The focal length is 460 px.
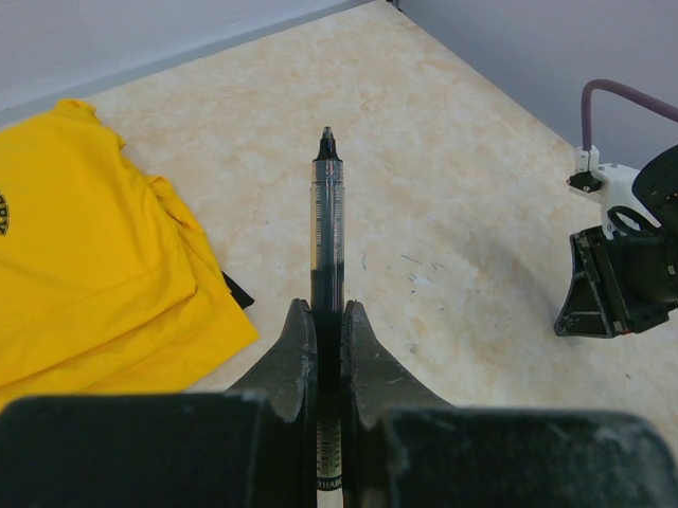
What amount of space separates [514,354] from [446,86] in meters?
0.416

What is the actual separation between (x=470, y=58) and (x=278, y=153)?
1.516 ft

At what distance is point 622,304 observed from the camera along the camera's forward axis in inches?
15.50

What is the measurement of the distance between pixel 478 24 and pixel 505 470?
2.812 feet

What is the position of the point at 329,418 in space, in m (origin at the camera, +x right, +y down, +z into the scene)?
(-0.002, 0.033, 0.091)

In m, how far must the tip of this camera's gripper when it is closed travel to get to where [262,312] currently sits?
0.278

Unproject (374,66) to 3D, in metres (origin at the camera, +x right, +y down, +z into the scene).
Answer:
(0.051, -0.274, 0.666)

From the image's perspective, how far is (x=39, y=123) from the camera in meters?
0.398

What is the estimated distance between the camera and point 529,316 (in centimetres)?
49.4

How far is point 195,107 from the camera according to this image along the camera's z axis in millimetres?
531

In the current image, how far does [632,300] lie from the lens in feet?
1.304

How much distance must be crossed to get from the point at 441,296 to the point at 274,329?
17.9 cm

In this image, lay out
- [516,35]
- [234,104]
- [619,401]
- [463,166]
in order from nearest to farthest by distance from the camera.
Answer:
1. [619,401]
2. [234,104]
3. [463,166]
4. [516,35]

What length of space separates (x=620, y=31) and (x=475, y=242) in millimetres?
388

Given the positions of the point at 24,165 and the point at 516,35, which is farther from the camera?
the point at 516,35

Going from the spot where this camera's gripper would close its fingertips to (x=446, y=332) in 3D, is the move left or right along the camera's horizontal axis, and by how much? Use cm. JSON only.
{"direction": "right", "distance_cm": 10.9}

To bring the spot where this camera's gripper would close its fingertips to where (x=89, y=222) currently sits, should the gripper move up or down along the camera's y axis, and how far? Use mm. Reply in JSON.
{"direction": "up", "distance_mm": 45}

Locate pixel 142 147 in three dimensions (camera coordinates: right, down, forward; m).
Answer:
(-0.209, -0.113, 0.482)

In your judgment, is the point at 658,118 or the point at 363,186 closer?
the point at 363,186

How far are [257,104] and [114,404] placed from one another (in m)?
0.569

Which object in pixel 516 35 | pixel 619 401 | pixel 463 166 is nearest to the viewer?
pixel 619 401

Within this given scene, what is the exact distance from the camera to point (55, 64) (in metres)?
0.489

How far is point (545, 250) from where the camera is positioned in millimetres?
555

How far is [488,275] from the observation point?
0.510 m

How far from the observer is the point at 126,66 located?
54.8 cm

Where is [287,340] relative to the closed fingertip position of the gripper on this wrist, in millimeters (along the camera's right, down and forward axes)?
(-10, 1, -42)

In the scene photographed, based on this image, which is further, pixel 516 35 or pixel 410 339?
pixel 516 35
